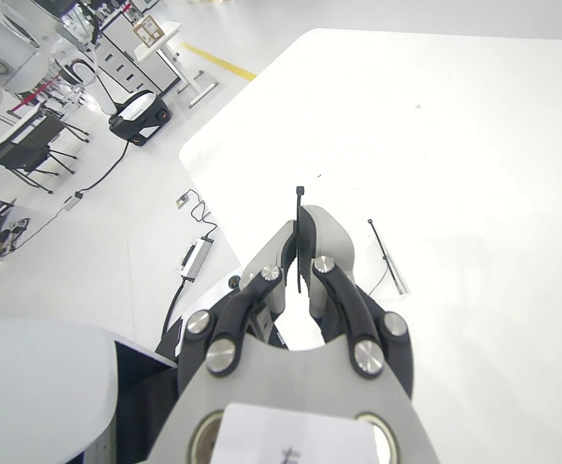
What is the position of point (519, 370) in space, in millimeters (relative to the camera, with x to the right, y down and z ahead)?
(201, 138, 175)

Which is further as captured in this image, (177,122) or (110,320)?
(177,122)

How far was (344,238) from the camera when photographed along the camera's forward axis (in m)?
0.101

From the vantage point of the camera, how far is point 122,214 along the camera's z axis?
1.998 metres

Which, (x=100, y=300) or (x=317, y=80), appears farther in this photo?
(x=100, y=300)

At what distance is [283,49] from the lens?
2.086 metres

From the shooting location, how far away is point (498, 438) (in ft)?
0.540

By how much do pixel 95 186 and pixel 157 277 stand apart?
7.099 ft

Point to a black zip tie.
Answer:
(299, 199)

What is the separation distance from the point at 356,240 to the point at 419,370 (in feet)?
0.505

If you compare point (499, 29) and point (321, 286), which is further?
point (499, 29)

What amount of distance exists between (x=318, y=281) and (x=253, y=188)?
13.89 inches

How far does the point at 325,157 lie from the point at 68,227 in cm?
345.9

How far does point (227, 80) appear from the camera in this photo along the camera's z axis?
227.7cm

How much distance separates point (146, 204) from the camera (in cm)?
189.7

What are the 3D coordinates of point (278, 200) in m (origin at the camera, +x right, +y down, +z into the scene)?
(-0.037, -0.031, 0.371)

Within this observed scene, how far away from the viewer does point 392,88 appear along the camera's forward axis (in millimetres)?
378

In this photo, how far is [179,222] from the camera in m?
1.575
